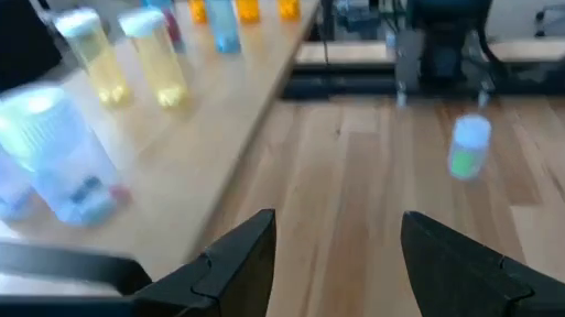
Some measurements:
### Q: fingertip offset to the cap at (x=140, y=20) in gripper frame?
5 inches left, then 3 inches up, then 6 inches forward.

